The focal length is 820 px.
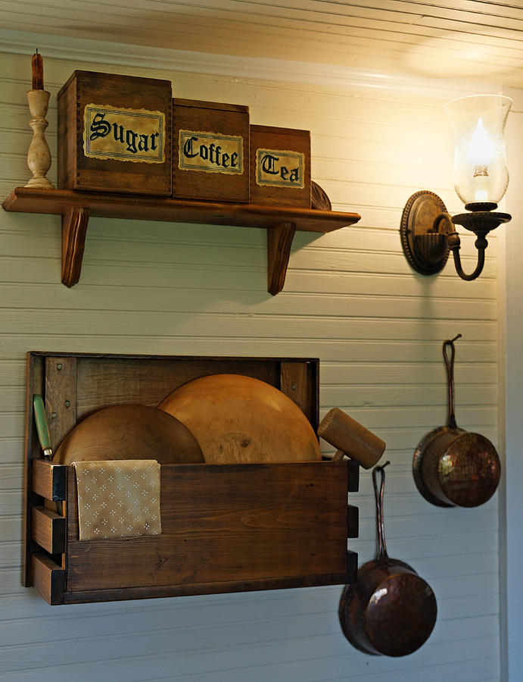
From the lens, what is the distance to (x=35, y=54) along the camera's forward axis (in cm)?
188

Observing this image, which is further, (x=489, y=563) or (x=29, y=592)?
(x=489, y=563)

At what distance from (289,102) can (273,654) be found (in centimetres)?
144

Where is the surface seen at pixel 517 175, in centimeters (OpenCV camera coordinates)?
(74, -48, 238)

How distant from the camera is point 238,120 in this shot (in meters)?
1.91

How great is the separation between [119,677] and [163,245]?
3.46ft

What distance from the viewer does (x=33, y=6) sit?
180cm

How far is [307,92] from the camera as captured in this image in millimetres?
2201

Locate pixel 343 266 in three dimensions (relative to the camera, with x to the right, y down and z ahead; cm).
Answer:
(22, -20, 223)

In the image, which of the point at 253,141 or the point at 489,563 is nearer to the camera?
the point at 253,141

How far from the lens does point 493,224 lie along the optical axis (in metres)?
2.07

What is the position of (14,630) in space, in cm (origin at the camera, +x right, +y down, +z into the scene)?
(-57, 67, 190)

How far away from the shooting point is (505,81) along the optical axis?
2340mm

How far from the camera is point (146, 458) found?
70.4 inches

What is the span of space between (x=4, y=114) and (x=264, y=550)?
117cm

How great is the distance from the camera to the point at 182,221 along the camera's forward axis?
205 cm

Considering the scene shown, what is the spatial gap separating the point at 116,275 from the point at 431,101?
1.04m

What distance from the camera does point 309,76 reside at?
219 centimetres

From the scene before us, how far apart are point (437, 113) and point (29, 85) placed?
3.69 feet

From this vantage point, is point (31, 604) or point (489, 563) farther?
point (489, 563)

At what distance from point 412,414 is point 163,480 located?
33.6 inches
